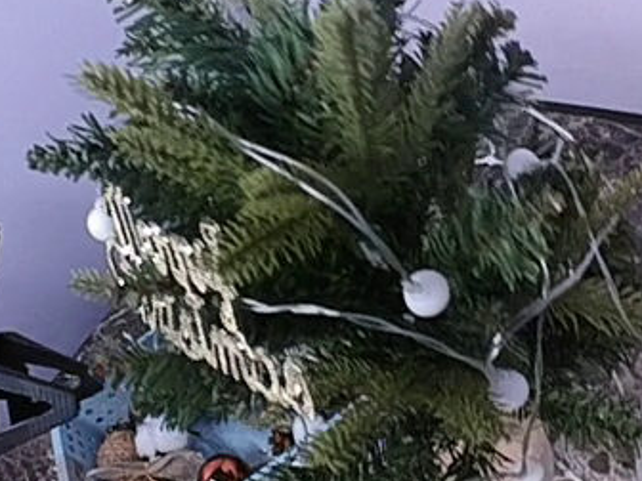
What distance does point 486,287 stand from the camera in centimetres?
21.9

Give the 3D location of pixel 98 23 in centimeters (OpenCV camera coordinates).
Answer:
(-27.7, -26.8, 75.1)

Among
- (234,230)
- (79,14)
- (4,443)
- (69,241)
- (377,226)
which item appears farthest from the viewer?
(69,241)

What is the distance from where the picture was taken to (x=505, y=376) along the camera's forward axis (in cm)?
23.0

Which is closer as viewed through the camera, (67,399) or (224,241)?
(224,241)

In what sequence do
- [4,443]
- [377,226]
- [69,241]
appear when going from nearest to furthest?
[377,226] → [4,443] → [69,241]

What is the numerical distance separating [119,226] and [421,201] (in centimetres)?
11.5

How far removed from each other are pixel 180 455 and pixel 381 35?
44.1 centimetres

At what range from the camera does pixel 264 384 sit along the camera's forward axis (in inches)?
7.92

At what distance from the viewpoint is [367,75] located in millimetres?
180

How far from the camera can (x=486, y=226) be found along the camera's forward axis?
21.0 cm

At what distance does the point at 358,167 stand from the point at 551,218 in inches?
2.71

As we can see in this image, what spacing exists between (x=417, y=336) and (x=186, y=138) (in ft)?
0.34

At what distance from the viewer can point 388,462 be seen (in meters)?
0.27

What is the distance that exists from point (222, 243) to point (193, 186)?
0.02 m

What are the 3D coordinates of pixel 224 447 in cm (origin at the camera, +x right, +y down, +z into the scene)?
(-8.6, 18.5, 56.0)

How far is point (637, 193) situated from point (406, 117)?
96 millimetres

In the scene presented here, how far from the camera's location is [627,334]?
0.24 metres

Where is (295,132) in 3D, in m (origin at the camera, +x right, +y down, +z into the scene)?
(-0.009, -0.036, 0.215)

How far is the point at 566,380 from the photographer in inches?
10.97

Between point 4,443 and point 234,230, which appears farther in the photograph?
point 4,443

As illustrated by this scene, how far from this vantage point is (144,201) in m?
0.22

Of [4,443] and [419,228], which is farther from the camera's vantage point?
[4,443]
